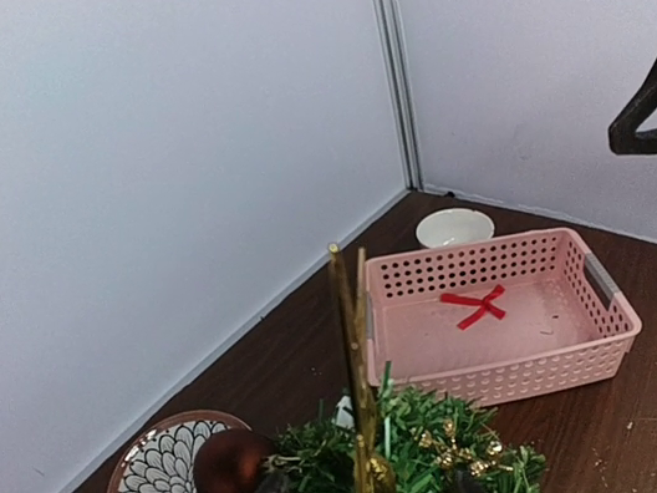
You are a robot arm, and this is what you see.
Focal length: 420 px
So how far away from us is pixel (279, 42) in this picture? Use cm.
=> ~59 centimetres
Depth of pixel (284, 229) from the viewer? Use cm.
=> ~68 centimetres
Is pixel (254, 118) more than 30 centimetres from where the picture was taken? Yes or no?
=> Yes
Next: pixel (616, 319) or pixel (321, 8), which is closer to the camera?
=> Pixel (616, 319)
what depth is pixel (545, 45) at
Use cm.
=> ~57 centimetres
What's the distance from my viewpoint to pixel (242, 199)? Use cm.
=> ~61 centimetres
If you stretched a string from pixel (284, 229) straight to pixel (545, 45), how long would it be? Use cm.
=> ~53 centimetres
